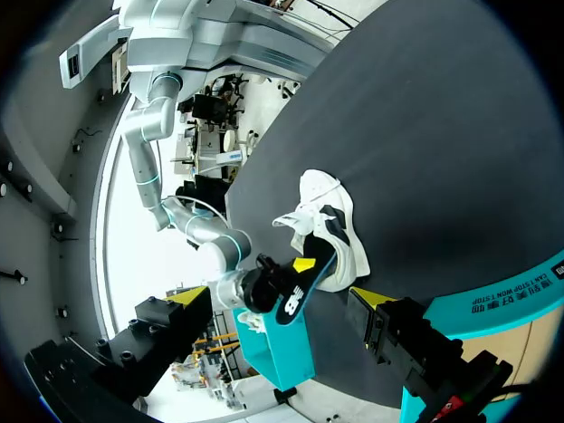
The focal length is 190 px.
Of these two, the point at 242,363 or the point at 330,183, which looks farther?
the point at 242,363

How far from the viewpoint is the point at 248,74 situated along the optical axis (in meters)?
2.95

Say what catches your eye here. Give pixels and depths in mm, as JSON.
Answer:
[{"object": "shoe", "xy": [334, 227], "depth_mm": 372}]

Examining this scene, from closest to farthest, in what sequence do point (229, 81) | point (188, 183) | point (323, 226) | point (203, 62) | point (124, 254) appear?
point (323, 226) → point (203, 62) → point (188, 183) → point (124, 254) → point (229, 81)

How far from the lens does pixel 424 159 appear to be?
256 millimetres

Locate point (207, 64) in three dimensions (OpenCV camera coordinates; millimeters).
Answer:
(-283, -571, 536)

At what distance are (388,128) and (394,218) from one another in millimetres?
178

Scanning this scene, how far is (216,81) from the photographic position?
9.380ft

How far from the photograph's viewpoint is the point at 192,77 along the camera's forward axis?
571mm

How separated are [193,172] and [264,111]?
5.479ft

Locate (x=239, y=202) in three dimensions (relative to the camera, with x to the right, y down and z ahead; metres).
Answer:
(-0.230, -0.050, 1.018)

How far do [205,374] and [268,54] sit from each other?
4.01 meters

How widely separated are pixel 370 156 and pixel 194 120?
4.25 meters

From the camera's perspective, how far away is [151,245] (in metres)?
2.64

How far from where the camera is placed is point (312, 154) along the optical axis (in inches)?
20.05

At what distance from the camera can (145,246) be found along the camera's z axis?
2576 millimetres

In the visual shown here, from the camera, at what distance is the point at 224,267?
0.47 meters

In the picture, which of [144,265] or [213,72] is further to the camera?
[144,265]
